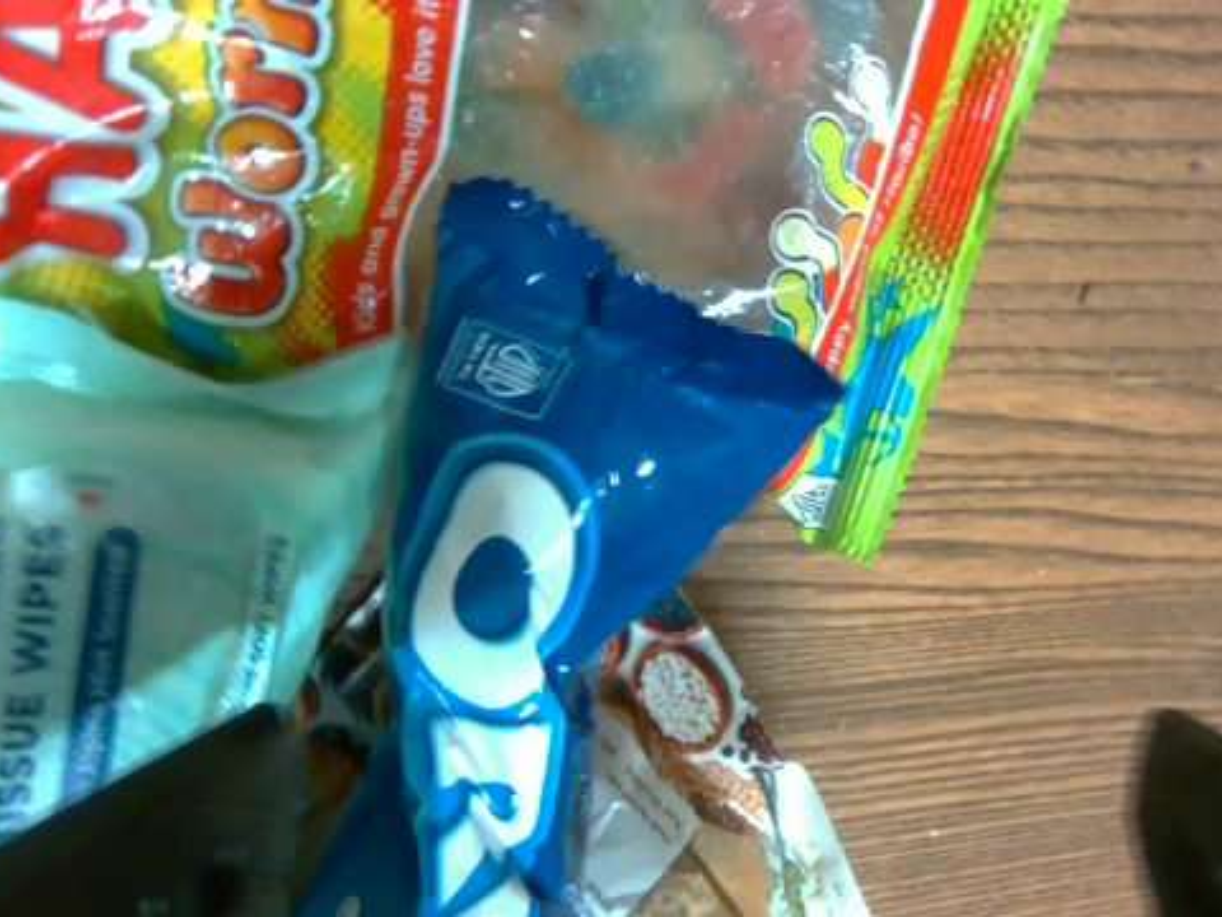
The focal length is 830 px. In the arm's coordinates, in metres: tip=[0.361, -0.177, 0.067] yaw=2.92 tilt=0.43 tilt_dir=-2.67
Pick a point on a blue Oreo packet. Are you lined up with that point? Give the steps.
Blue Oreo packet: pixel (609, 416)
Going straight down, the gripper lands at: (577, 560)
Offset right in the picture ≈ -0.005 m, after correcting for the viewing angle (in raw pixels, the point is right of the landing spot)
Offset up in the picture ≈ 0.037 m
Picture right, in the arm's axes = (cos(yaw), sin(yaw)) = (cos(2.92), sin(2.92)) = (-0.976, 0.220)
Picture up, in the arm's axes = (-sin(yaw), cos(yaw)) = (-0.220, -0.976)
Move = offset right · picture right + offset up · picture up = -0.005 · (-0.976, 0.220) + 0.037 · (-0.220, -0.976) = (-0.003, -0.037) m
Target = tip + move = (0.361, -0.177) + (-0.003, -0.037) = (0.358, -0.214) m
Distance to move = √((-0.003)² + (-0.037)²) = 0.037 m
Lined up (within 0.02 m)? 0.037 ≥ 0.02, so no
